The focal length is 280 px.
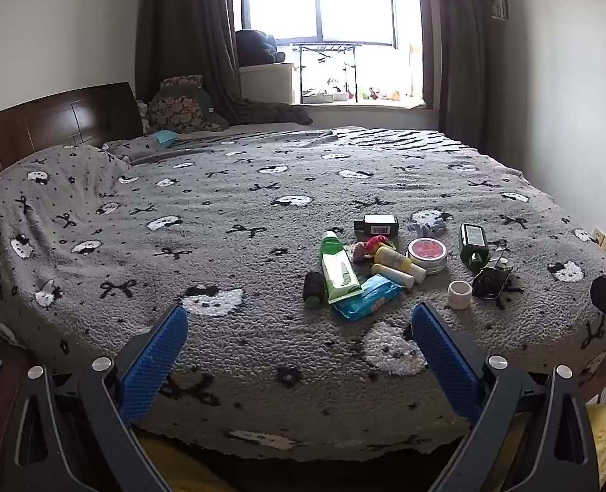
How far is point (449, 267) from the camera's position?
39.4 centimetres

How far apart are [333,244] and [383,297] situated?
0.135m

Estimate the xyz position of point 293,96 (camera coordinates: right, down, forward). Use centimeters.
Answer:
(-6.6, -104.0, 171.6)

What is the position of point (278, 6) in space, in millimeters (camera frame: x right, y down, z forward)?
(-223, -2182, 1802)

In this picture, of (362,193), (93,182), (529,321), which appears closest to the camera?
(529,321)

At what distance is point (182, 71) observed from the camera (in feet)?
4.868

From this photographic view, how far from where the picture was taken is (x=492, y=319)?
0.957ft

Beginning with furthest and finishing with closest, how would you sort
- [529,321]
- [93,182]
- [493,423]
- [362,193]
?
[93,182]
[362,193]
[529,321]
[493,423]

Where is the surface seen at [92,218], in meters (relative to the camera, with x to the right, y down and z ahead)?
(-0.630, -0.071, 0.641)

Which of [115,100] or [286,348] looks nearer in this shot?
[286,348]

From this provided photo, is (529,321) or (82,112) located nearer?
(529,321)

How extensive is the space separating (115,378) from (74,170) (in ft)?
3.258

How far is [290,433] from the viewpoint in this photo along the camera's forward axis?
11.17 inches

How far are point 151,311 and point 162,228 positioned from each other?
10.44 inches

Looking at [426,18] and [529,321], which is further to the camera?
[426,18]

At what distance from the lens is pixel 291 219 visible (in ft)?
1.842

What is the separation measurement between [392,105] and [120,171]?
1716mm

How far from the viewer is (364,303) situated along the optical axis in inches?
12.82

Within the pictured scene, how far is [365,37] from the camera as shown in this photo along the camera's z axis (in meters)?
1.949

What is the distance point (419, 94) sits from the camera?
167.5 centimetres

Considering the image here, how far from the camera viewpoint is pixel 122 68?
4.162 feet

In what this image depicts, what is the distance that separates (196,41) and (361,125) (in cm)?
128.8

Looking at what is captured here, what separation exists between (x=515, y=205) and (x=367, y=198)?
1.325ft
